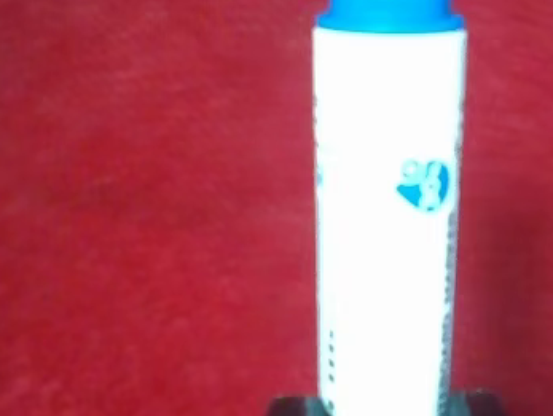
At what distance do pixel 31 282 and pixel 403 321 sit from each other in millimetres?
148

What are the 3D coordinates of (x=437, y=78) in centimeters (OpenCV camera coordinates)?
(1.6, -1.3, 9.7)

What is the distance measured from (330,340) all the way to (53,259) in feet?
0.441

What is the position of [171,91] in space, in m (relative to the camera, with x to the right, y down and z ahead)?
(-0.023, -0.025, 0.213)

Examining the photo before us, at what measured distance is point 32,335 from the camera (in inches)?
9.29

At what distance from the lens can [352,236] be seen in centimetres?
10.2

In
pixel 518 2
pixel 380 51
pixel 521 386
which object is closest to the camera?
pixel 380 51

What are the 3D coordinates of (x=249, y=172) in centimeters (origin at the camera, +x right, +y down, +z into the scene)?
(-0.6, -0.8, 21.7)

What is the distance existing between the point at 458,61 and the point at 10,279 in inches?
6.31

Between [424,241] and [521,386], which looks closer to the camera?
[424,241]

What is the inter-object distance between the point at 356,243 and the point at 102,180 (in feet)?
0.427

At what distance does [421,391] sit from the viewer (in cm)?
10.6

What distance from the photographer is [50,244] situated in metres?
0.229

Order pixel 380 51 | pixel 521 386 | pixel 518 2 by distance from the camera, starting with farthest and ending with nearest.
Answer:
pixel 521 386, pixel 518 2, pixel 380 51

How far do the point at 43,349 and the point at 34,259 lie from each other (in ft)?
0.076

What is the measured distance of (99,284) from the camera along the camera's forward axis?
23.0 cm

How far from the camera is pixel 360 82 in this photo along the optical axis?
0.097 meters

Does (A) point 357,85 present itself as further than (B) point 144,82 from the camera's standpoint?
No

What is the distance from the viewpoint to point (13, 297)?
0.767ft

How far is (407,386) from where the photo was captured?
0.105m

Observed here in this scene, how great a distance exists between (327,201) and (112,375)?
146 millimetres

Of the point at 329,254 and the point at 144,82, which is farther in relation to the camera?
the point at 144,82

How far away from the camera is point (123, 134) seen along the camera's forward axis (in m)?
0.218
